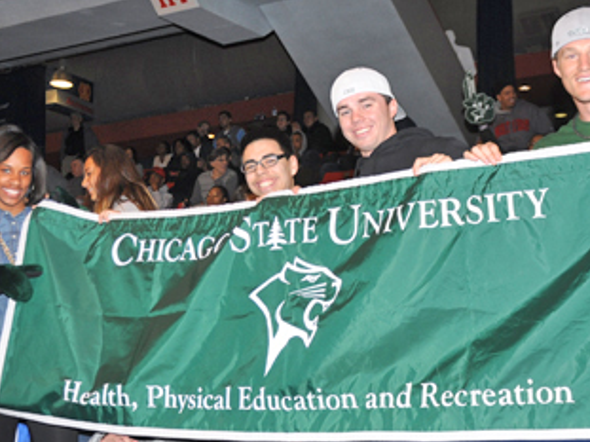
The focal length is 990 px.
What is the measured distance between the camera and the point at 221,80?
20687 mm

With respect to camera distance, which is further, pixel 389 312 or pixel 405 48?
pixel 405 48

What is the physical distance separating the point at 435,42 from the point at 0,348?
10565mm

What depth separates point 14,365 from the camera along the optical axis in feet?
12.2

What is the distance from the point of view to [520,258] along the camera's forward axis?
2.90 m

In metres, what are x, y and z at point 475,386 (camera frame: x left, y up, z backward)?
(-0.51, -0.47, -2.83)

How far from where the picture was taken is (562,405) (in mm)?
2699

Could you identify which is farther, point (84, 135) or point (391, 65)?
point (84, 135)

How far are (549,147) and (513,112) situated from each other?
8.12 metres

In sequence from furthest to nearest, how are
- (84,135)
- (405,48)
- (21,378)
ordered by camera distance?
1. (84,135)
2. (405,48)
3. (21,378)

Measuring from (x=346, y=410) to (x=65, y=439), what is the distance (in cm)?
123

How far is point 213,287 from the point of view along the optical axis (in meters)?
3.44

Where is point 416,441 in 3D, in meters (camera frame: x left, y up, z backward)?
(-0.35, -0.63, -2.85)

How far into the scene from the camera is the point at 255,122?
61.0 ft

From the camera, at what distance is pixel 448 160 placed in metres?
3.21

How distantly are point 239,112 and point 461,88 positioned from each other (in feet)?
24.8

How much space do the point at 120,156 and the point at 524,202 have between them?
2.01 meters

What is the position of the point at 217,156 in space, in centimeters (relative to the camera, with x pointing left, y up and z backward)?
(98, 81, -1233)

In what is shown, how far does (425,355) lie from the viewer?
2937 millimetres

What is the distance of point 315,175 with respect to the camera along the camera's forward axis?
438 inches

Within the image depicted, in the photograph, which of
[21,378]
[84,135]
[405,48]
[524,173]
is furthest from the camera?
[84,135]

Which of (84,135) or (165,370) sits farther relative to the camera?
(84,135)

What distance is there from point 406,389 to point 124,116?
64.1 ft
